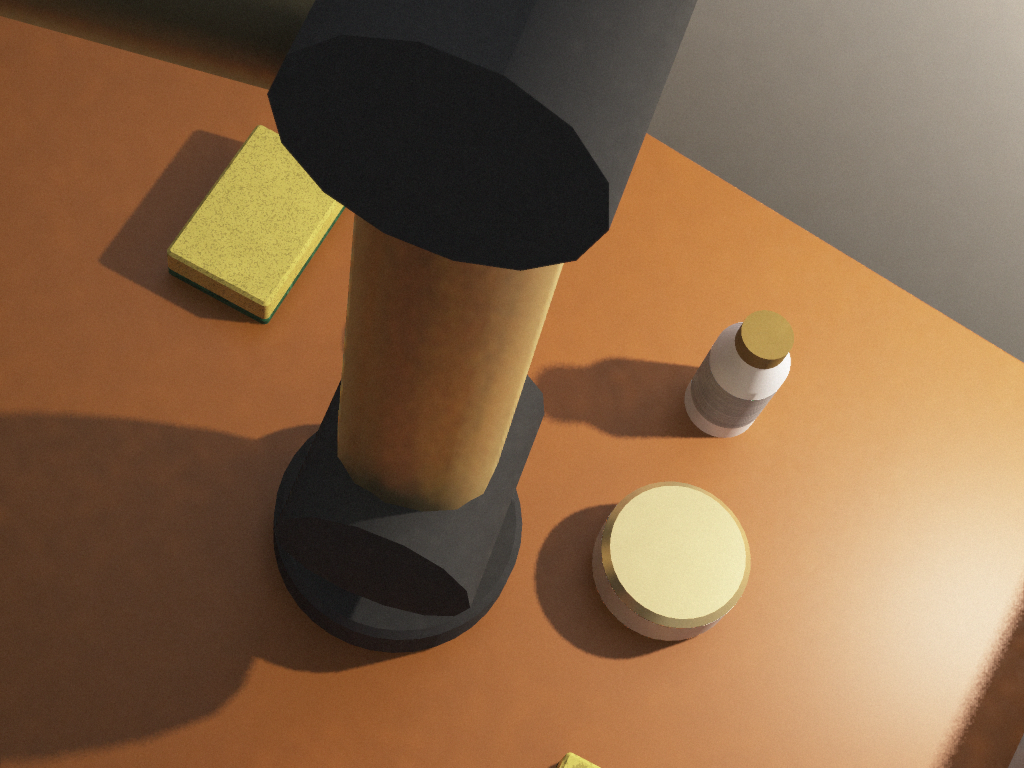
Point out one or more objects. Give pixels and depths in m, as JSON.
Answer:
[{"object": "bottle", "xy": [740, 374], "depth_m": 0.903}]

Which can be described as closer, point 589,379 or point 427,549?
point 427,549

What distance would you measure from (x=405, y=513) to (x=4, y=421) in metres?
0.281

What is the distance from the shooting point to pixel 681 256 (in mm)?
1015

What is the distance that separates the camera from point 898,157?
1283 millimetres

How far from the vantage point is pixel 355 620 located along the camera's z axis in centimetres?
85.5

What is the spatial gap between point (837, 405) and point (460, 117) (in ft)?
1.969

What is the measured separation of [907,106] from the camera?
123.2cm

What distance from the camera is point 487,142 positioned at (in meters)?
0.441

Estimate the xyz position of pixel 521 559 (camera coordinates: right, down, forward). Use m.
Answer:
(0.005, 0.099, 0.919)

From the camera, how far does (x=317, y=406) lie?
0.938 metres

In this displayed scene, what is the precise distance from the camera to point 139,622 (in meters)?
0.872

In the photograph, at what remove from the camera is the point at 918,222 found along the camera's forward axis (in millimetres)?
1331

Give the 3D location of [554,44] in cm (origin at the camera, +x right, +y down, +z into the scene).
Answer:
(1.1, -8.8, 42.3)

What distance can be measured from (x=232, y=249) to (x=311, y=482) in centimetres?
21.6

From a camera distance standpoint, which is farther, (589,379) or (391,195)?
(589,379)

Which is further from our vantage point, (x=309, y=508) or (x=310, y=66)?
(x=309, y=508)

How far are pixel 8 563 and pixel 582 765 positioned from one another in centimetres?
32.5
